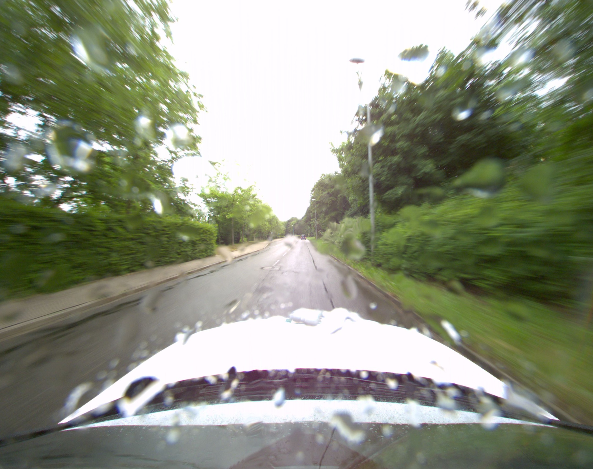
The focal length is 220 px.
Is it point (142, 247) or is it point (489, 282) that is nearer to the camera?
point (489, 282)

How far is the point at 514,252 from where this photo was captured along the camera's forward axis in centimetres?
357

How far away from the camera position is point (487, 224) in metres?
4.04

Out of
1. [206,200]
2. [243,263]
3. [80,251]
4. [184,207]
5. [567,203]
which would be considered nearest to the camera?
[567,203]

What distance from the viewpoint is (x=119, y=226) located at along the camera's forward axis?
27.6ft

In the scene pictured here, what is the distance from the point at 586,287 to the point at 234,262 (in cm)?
1350

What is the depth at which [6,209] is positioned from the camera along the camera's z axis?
5102 mm

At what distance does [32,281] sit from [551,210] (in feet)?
37.1

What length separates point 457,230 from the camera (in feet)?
14.7

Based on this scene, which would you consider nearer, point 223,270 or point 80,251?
point 80,251

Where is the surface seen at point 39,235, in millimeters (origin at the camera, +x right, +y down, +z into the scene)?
(-6972, 49, 5922)

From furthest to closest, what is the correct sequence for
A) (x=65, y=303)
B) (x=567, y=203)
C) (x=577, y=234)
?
(x=65, y=303) > (x=567, y=203) > (x=577, y=234)

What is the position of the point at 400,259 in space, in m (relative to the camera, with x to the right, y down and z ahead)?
(2.93, 0.77, 6.51)

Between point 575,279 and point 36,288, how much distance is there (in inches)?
443

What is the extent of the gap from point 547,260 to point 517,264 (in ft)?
1.11

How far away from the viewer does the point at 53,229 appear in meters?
6.44

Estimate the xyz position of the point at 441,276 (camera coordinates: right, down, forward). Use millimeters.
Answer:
(2980, 915, 4700)

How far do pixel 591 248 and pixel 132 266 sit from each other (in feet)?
41.7

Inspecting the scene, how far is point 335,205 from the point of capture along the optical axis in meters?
37.8

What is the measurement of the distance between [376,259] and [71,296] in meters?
9.53

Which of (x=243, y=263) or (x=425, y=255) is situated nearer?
(x=425, y=255)

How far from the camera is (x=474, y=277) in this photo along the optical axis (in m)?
4.48

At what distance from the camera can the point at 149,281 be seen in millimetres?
7723
